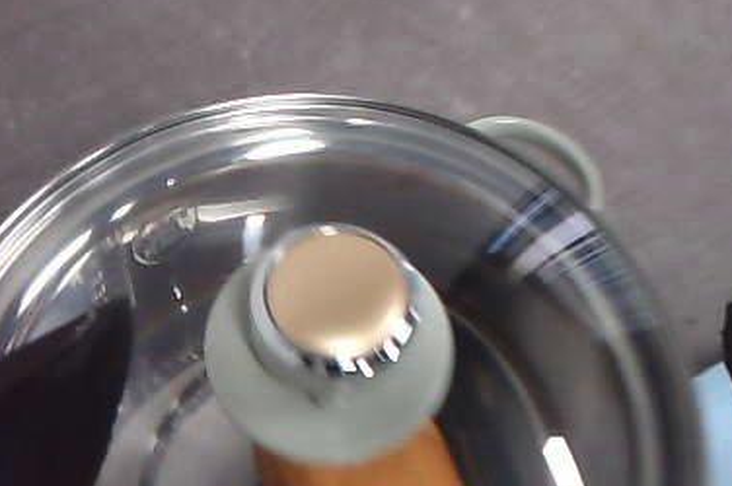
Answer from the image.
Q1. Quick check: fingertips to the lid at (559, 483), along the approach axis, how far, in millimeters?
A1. approx. 146 millimeters

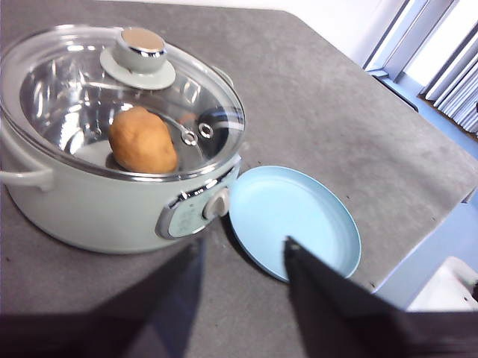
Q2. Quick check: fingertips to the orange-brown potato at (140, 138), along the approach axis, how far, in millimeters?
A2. approx. 229 millimeters

